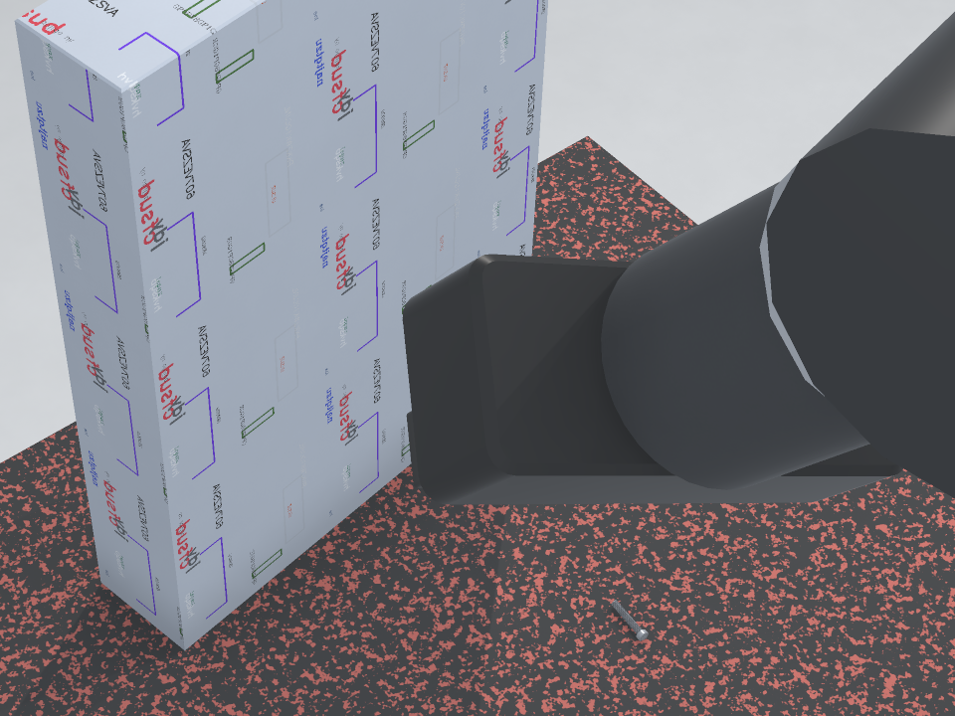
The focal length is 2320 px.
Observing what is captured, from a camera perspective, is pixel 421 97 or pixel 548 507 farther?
pixel 548 507

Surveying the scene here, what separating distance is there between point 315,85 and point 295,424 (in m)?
0.164

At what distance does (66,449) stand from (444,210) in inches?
8.37

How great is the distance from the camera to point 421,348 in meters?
0.626

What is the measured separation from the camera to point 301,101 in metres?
0.786

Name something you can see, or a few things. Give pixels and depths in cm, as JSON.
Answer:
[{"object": "bolt", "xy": [630, 621], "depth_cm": 94.0}]

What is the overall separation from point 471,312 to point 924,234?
6.40 inches

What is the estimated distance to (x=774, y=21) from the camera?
2351 mm

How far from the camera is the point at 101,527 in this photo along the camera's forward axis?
3.002ft

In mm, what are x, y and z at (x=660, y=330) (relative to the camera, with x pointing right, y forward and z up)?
(46, 590, 7)

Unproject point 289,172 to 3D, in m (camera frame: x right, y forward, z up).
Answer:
(-0.065, 0.803, 0.064)

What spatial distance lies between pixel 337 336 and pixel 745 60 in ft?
4.869

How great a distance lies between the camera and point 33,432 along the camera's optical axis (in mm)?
1961

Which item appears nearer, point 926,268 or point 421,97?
point 926,268

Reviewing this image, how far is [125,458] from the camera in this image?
86.1cm

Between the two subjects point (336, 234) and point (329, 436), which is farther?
point (329, 436)

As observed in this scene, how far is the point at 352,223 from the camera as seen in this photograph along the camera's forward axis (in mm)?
854

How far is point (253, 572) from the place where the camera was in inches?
36.89
